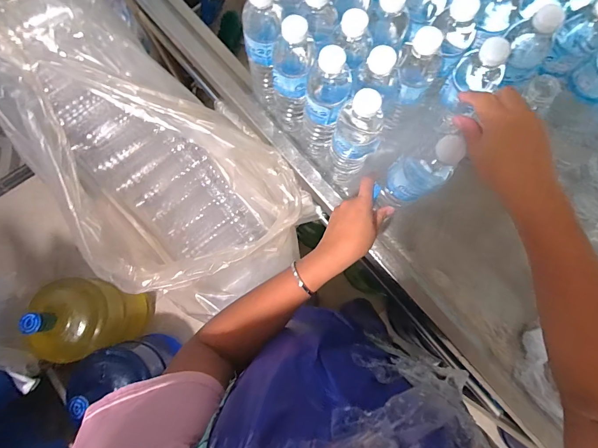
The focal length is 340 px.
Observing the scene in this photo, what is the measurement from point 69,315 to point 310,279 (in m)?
0.98

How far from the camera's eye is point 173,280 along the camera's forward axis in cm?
62.1

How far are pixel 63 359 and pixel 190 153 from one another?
2.434 feet

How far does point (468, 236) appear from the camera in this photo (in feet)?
1.90

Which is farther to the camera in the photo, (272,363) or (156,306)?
(156,306)

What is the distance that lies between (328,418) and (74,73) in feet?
2.06

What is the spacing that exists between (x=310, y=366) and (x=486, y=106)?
0.32 meters

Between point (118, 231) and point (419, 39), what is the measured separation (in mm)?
579

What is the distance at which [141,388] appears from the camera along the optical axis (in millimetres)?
332

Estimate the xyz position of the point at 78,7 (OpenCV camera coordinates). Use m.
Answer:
(-0.331, -0.325, 0.514)

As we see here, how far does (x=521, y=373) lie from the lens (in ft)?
1.71

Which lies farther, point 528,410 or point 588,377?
point 528,410

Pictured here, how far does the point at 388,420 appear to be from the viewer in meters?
0.26

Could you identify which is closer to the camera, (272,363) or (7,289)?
(272,363)

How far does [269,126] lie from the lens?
1.988 feet

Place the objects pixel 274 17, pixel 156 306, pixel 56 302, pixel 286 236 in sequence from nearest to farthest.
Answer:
pixel 274 17, pixel 286 236, pixel 56 302, pixel 156 306

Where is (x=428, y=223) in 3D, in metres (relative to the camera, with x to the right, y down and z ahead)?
(0.222, -0.001, 0.596)

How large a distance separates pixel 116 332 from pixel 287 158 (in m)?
0.98

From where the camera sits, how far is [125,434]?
27.9 centimetres

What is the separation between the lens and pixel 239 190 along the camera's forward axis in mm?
712

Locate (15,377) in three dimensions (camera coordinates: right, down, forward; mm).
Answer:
(-700, 380, 847)

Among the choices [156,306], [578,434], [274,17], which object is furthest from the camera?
[156,306]

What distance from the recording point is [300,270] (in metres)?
0.45
